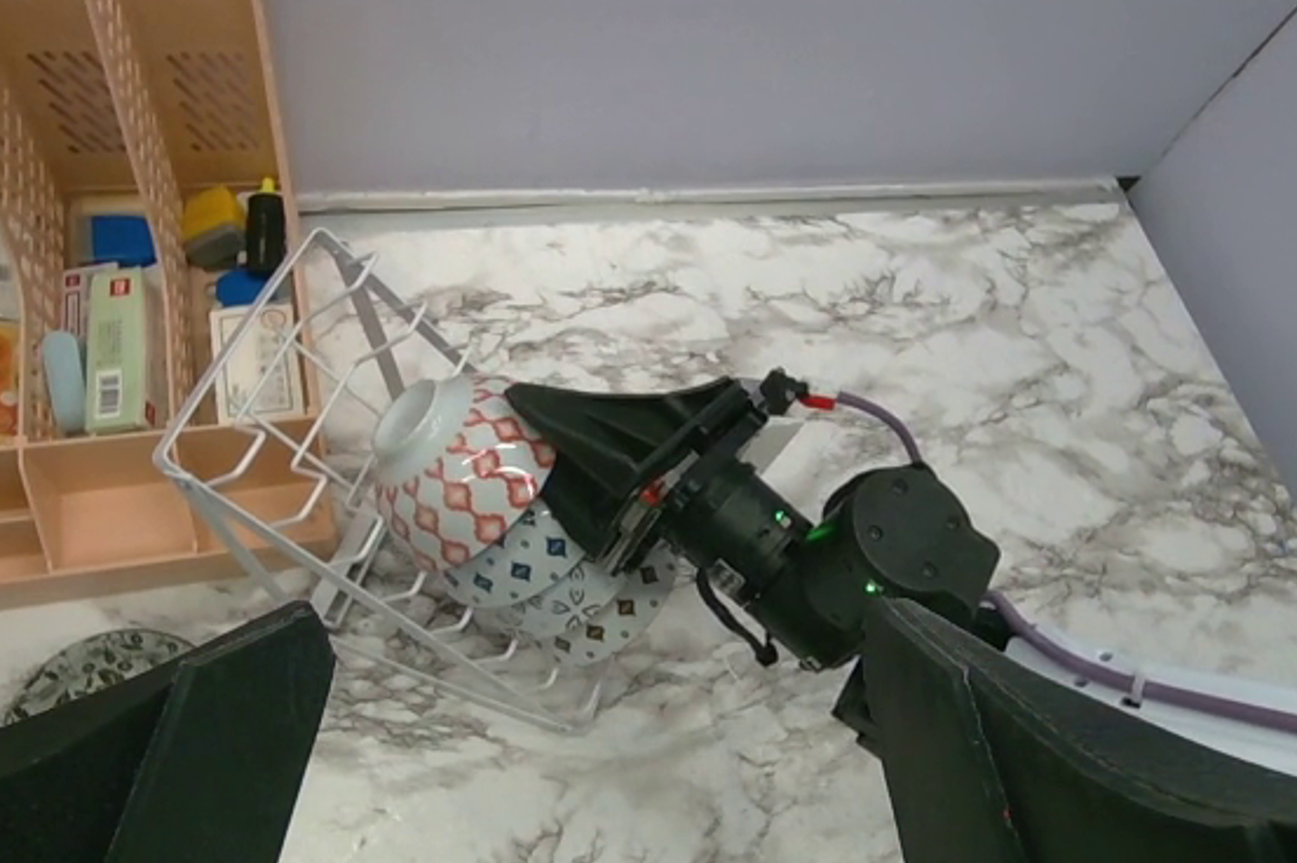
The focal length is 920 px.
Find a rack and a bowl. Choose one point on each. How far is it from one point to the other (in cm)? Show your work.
Rack: at (76, 71), depth: about 59.0 cm
Bowl: at (460, 467), depth: about 44.6 cm
Gap across the image: about 38.4 cm
Depth gap = 59.0 - 44.6 = 14.4 cm
Distance = sqrt(gap across the image^2 + depth gap^2) = sqrt(38.4^2 + 14.4^2) = 41.0 cm
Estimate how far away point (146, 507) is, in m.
0.580
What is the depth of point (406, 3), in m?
0.614
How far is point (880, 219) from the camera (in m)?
0.869
